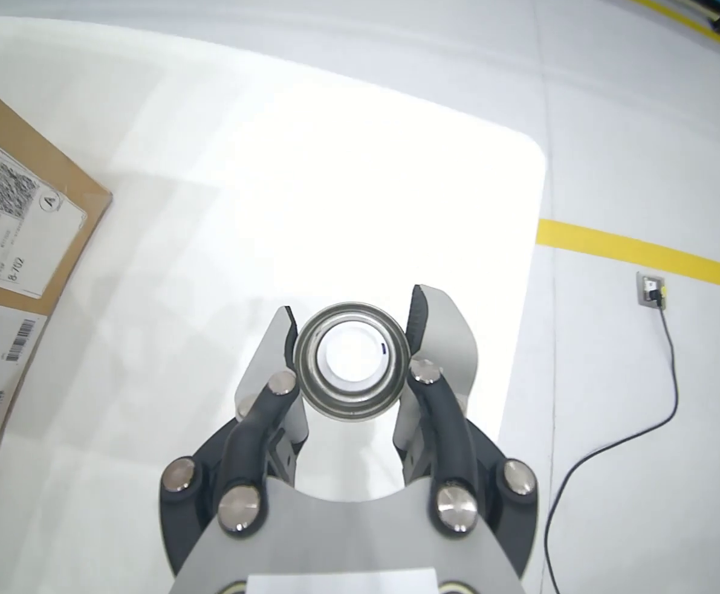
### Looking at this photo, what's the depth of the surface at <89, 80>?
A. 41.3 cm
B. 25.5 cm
B

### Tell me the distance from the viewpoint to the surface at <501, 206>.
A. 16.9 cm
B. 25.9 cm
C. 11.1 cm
B

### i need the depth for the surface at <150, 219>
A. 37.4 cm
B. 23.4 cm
B

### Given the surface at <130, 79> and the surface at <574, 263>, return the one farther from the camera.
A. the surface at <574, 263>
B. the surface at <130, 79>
A

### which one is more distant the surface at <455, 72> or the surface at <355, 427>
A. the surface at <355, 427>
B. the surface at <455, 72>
B

